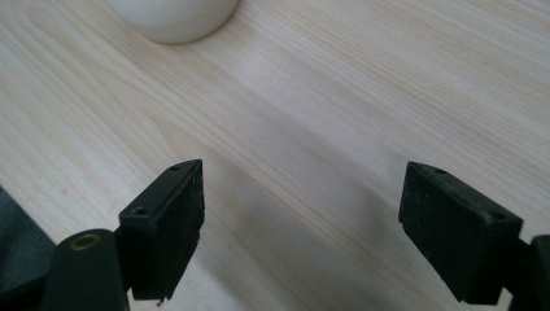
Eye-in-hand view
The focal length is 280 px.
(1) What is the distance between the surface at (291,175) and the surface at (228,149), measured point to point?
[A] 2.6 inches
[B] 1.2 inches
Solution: B
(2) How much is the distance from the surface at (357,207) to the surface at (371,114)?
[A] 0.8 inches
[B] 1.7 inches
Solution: B
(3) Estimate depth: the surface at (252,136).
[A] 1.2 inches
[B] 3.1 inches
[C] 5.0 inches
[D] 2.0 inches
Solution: C
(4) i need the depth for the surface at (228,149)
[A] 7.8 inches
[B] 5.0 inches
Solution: B
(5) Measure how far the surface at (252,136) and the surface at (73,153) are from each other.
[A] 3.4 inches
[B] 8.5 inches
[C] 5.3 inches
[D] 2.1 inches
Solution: A
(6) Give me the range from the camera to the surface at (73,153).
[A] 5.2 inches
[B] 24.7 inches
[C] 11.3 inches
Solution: A
